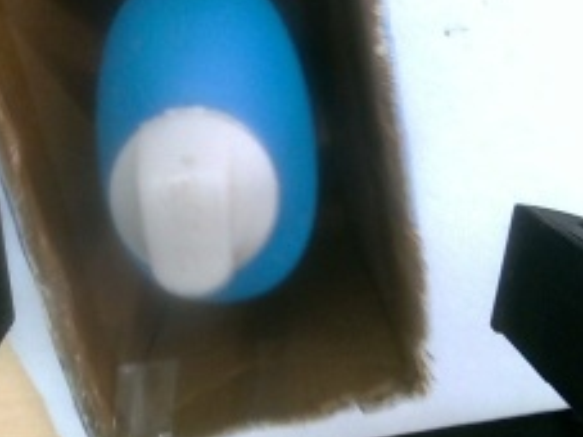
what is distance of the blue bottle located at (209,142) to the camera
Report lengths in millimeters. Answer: 101mm
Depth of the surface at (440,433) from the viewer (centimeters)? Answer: 46.9cm
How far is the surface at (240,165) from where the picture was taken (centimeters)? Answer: 10.2cm
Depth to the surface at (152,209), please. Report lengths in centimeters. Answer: 9.7cm
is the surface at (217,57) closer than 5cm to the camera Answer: nope
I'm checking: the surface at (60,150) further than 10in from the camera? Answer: nope
